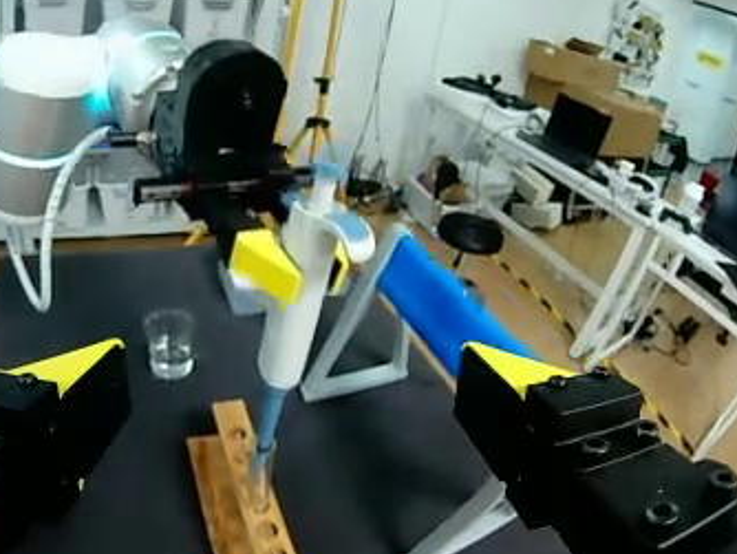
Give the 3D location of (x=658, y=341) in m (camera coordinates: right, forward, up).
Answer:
(1.631, 2.242, -0.434)

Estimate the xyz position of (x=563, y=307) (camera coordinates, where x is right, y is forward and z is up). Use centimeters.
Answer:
(105.5, 237.0, -20.2)

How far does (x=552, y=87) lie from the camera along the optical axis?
10.026 feet

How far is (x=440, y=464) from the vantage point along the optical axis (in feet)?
1.936

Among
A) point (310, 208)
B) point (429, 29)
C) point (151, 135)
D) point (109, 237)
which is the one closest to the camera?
point (310, 208)

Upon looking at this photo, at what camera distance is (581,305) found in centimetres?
241.7

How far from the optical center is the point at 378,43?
250.5cm

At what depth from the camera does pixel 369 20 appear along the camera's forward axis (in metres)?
2.397

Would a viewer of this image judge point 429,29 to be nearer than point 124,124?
No

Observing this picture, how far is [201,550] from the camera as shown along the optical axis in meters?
0.423

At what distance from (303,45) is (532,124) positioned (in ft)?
4.296

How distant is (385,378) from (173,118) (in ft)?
1.688

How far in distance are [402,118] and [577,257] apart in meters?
1.497

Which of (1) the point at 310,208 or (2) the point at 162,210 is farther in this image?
(2) the point at 162,210

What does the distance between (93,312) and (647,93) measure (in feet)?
17.830

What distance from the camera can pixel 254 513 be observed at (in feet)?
1.319

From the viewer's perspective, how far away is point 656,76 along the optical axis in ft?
13.783

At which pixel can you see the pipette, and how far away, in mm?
(292, 321), 252 mm
